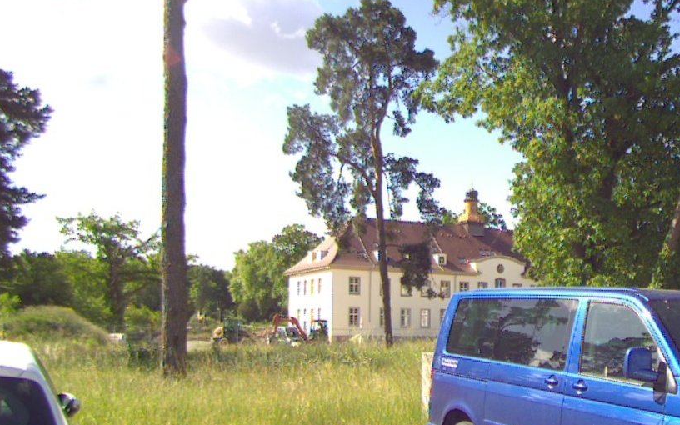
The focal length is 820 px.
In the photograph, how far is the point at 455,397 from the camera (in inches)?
302

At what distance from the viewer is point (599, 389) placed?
583 cm

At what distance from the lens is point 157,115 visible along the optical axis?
55.8 feet

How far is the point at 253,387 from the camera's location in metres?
9.87

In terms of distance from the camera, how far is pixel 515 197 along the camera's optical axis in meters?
40.1

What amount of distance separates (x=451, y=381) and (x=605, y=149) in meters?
31.3

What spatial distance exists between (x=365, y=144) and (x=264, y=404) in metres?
43.1

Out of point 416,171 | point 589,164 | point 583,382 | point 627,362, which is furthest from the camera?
point 416,171

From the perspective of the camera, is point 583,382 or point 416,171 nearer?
point 583,382

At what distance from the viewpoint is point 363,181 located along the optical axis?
177 feet

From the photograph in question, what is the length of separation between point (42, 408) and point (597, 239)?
37.0 metres

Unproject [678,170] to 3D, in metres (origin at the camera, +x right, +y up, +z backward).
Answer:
(15.02, 1.91, -35.15)

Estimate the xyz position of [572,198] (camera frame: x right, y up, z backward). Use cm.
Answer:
(1067, 69, -3695)

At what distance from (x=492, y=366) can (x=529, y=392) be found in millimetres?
685

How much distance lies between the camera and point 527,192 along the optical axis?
132 feet

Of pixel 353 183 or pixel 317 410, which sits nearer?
pixel 317 410

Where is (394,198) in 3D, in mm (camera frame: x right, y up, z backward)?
(3599, 825, -53177)

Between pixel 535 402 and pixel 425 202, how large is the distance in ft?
150

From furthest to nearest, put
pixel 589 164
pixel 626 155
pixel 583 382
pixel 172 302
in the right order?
1. pixel 626 155
2. pixel 589 164
3. pixel 172 302
4. pixel 583 382

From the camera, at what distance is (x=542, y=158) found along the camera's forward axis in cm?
3724

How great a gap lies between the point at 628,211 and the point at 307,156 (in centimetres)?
2040

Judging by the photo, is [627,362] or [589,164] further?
[589,164]

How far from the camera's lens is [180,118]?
17.2m
